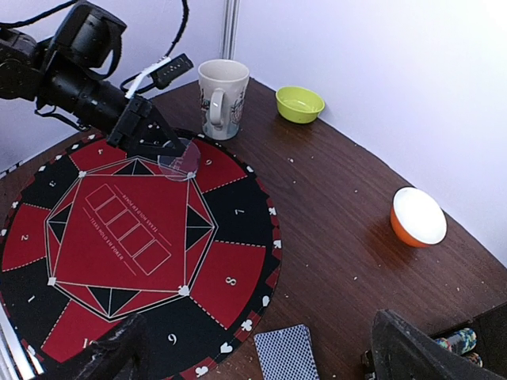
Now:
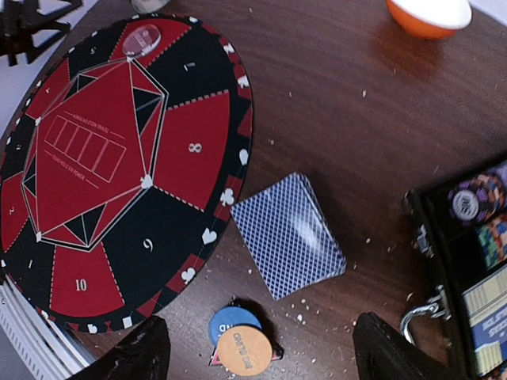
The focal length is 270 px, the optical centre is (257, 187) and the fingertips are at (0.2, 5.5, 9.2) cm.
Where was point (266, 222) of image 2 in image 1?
[277, 353]
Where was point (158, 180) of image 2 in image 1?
[195, 294]
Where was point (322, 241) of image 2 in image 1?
[311, 375]
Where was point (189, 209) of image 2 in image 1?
[215, 324]
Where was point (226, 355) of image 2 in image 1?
out of view
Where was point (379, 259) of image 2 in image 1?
out of view
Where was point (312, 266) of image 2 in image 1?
out of view
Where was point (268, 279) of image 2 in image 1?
out of view
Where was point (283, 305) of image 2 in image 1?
out of view
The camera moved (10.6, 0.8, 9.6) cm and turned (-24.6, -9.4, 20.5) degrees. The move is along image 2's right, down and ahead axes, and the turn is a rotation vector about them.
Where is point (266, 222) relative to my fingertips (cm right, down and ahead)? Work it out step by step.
In image 1: (277, 353)
Lens distortion: too large to triangulate
Estimated depth ≈ 21.8 cm
Right of the camera = (x - centre x) · depth / focal length = (266 - 257) · 21.8 / 270 = 0.7 cm
Down from the camera = (y - centre y) · depth / focal length = (222 - 187) · 21.8 / 270 = 2.8 cm
Offset = (right, down, depth) - fingertips = (0.7, 2.8, 21.8) - (0.2, 5.5, 9.2) = (0.5, -2.7, 12.6) cm
Would closing now pinch that exact spot? no
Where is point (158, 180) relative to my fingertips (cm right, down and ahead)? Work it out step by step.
In image 1: (195, 294)
Lens distortion: small
Without the rotation = (195, 294) rotated by (24.6, 9.4, -20.5) degrees = (261, 180)
Shift in x = 261 - 158 = 103 px
Pixels from centre = 261 - 257 = 4 px
Depth = (focal length · move right - pixels from centre · move ahead) / shift = (270 · 10.6 - 4 · 9.6) / 103 = (2862 - 38.4) / 103 = 2823.6 / 103 = 27.4 cm
Right of the camera ≈ -10.5 cm
Down from the camera ≈ -0.7 cm
Offset = (right, down, depth) - fingertips = (-10.5, -0.7, 27.4) - (0.2, 5.5, 9.2) = (-10.7, -6.2, 18.2) cm
Would closing now pinch that exact spot? no
